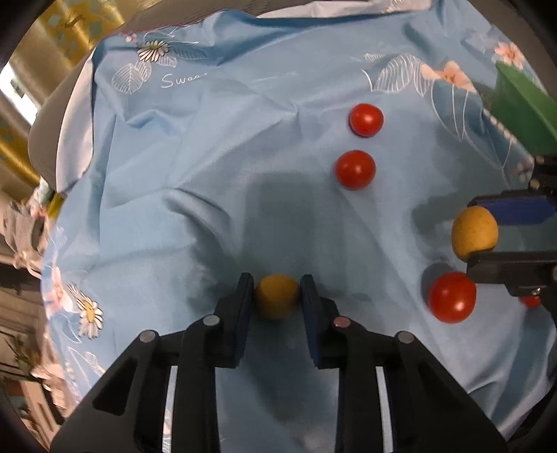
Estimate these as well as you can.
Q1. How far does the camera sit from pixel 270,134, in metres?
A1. ~0.146 metres

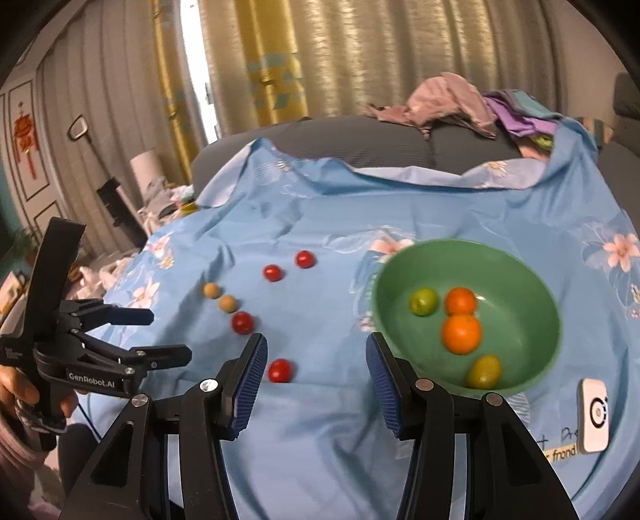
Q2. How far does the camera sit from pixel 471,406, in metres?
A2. ~0.062 metres

